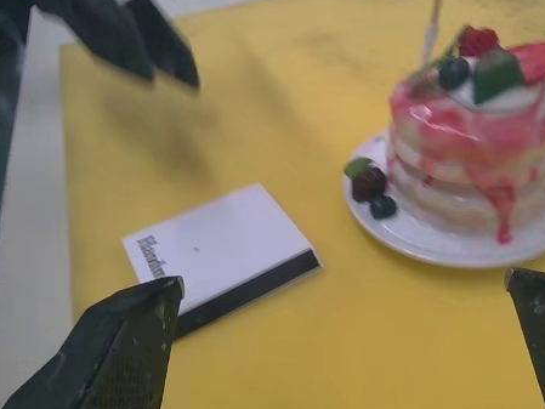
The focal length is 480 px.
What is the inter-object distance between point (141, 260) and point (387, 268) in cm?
12.7

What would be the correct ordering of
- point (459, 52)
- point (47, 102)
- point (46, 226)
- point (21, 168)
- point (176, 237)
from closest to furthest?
point (459, 52) < point (176, 237) < point (46, 226) < point (21, 168) < point (47, 102)

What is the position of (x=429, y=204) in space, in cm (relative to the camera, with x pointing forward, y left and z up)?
(22.3, -7.6, 0.0)

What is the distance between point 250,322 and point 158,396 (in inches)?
5.33

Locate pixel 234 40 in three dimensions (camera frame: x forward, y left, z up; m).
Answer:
(0.451, 0.034, 0.152)

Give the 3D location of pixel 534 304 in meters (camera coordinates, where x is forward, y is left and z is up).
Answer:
(0.086, -0.051, -0.019)

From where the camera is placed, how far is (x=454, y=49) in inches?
8.78

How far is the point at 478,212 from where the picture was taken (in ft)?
0.70

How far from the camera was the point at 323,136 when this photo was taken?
0.32m

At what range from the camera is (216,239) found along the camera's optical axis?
254 mm

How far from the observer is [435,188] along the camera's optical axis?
0.22 meters

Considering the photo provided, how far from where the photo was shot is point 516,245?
213 millimetres

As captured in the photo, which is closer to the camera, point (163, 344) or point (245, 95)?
point (163, 344)

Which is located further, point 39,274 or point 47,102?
point 47,102

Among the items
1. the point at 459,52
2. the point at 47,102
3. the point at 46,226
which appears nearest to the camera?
the point at 459,52

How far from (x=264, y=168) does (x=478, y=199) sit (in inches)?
5.46

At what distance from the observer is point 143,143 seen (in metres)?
0.34

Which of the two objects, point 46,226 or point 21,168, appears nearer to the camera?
point 46,226

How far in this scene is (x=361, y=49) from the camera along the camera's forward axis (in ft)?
1.34

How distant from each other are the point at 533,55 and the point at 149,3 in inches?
8.28

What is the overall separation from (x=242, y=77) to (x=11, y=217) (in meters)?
0.20

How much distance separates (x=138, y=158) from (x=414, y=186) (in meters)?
0.19

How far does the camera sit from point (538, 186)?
0.681 ft
